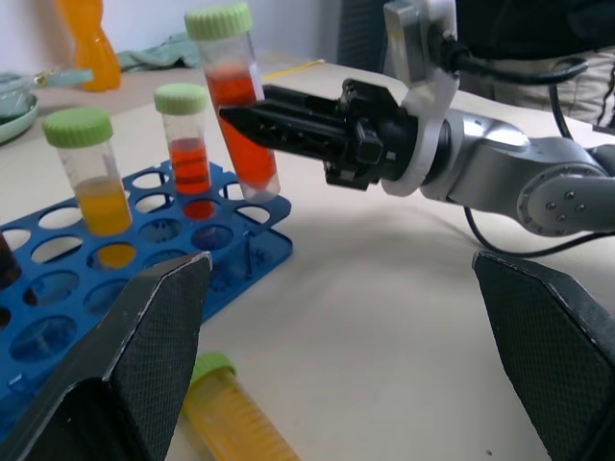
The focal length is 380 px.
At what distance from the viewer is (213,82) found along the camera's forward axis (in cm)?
21.0

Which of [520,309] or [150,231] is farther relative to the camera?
[150,231]

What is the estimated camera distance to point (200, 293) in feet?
0.30

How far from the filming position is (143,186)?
349 millimetres

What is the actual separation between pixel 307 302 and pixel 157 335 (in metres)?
0.20

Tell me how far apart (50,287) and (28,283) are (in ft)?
0.04

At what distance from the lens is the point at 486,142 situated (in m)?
0.23

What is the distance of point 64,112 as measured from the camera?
21.4 centimetres

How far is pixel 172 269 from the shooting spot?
3.13 inches

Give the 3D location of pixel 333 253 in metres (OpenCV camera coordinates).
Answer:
(0.022, 0.016, 0.306)

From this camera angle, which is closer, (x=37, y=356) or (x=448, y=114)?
(x=37, y=356)

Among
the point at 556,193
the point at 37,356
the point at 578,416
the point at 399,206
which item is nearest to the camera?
the point at 578,416

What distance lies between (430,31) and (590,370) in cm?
17.8

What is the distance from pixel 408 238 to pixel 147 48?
658mm

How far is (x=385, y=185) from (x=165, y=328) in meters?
0.20

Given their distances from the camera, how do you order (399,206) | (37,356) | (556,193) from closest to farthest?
(37,356) → (556,193) → (399,206)

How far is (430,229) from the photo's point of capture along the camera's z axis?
1.109 feet

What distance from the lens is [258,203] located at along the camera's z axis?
0.27 m

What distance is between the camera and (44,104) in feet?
1.77

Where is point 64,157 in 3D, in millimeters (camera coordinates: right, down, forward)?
(-134, -42, 210)

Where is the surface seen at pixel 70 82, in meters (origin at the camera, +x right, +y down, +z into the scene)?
(-0.304, -0.195, 0.487)

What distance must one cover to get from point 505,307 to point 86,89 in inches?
26.88
